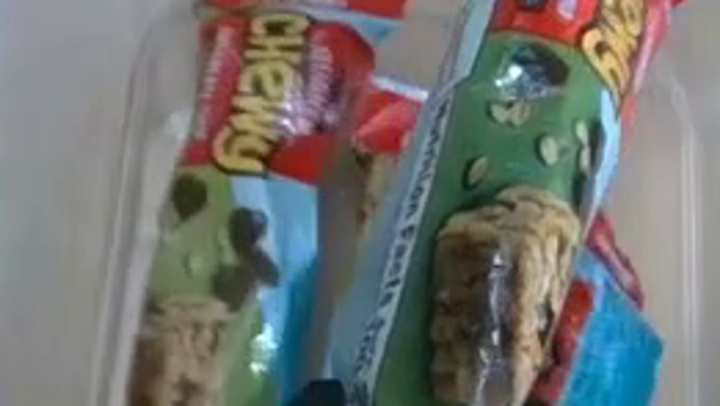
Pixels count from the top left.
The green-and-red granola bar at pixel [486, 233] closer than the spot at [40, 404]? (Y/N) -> Y
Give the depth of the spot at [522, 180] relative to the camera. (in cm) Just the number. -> 10.1
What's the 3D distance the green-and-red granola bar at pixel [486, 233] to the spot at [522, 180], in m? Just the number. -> 0.008
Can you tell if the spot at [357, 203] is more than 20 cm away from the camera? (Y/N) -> N
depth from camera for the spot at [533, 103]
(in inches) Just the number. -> 4.2
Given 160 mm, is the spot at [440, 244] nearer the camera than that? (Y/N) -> Y
